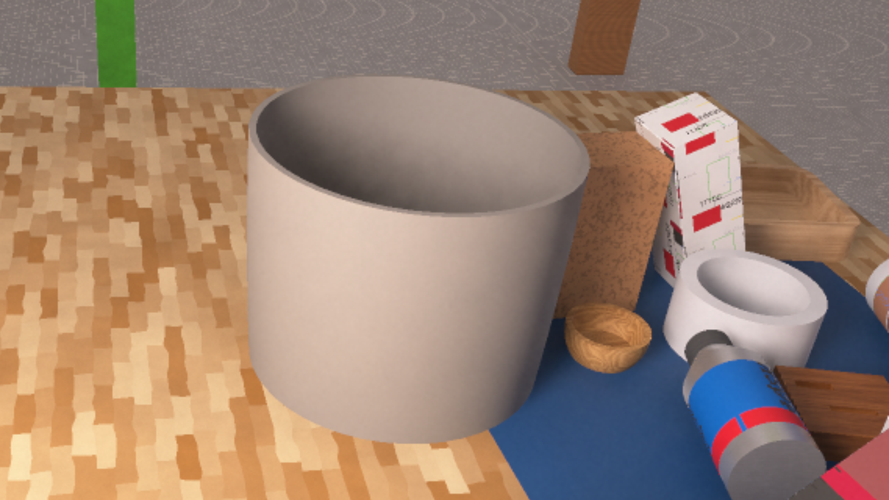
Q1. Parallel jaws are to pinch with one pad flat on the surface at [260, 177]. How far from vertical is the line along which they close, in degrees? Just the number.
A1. 90

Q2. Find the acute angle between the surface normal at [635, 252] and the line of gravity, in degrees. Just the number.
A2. 90

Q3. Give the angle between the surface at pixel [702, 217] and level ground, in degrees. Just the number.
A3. 90

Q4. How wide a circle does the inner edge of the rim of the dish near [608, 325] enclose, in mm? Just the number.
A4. 49

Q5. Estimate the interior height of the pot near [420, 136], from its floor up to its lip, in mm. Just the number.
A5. 150

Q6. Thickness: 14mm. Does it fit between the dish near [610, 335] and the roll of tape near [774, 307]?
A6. Yes.

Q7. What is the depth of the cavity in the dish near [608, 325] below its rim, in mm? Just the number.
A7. 18

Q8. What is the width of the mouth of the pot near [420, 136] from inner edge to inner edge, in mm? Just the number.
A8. 190

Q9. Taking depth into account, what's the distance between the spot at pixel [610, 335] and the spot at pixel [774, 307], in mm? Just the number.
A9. 128

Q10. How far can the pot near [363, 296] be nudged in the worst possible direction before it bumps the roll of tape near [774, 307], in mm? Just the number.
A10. 99

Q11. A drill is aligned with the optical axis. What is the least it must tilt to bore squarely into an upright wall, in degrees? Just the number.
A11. 29

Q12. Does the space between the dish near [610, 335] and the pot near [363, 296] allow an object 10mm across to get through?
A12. Yes.

